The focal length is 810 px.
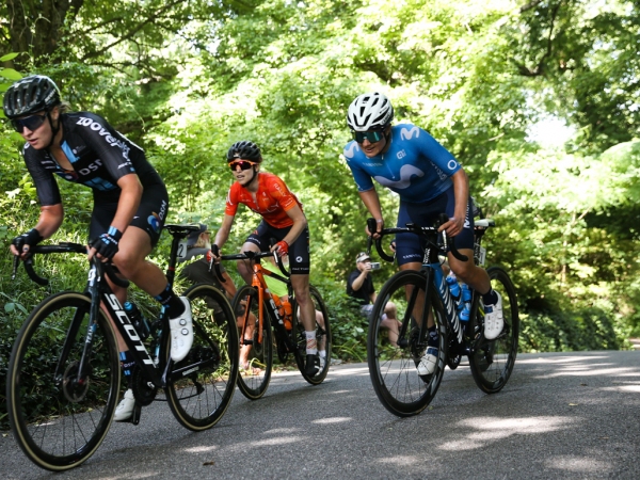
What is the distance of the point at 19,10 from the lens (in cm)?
1707

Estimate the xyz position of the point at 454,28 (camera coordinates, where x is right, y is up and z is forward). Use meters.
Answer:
(3.24, 5.09, 19.53)

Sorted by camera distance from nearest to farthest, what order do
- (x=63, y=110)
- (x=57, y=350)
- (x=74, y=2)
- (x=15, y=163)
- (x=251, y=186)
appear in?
(x=63, y=110) → (x=57, y=350) → (x=251, y=186) → (x=15, y=163) → (x=74, y=2)

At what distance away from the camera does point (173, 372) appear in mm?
4922

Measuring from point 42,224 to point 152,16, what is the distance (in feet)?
57.9

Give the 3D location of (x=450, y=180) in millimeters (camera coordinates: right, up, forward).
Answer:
(1004, 455, 6250)

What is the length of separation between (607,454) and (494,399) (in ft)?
6.31

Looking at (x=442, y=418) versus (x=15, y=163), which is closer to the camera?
(x=442, y=418)

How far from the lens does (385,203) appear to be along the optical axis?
79.8ft

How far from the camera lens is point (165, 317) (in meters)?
4.98

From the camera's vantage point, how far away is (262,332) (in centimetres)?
696

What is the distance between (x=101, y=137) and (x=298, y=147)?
51.9ft

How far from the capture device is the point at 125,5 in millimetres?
20568

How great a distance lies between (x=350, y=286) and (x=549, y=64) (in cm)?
1385

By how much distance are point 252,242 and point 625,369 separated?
12.1ft

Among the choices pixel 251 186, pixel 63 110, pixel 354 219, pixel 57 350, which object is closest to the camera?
pixel 63 110

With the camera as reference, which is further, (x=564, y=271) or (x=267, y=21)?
(x=564, y=271)

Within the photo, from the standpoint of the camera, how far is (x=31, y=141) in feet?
14.3

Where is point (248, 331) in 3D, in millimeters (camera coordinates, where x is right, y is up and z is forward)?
(-610, -773, 6853)

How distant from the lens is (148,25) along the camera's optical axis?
70.3 feet

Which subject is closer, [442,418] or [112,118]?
[442,418]

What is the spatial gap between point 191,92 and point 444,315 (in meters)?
14.6

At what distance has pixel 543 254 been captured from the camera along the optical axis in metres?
24.0
